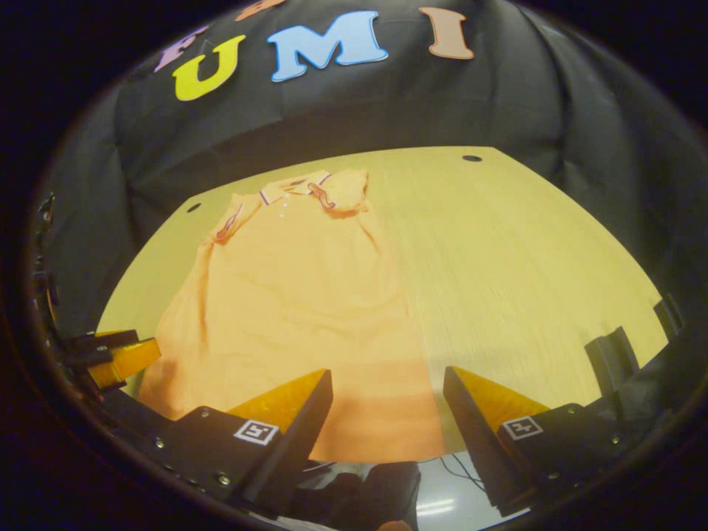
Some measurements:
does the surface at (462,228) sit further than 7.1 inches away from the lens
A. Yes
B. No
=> A
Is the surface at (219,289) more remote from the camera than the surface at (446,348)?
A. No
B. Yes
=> B
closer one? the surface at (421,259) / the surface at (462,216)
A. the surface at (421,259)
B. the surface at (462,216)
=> A
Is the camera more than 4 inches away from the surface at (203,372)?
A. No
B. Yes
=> B
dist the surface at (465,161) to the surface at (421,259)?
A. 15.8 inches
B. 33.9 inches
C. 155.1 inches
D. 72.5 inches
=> A
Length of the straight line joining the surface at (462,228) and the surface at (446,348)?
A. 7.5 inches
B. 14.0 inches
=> A
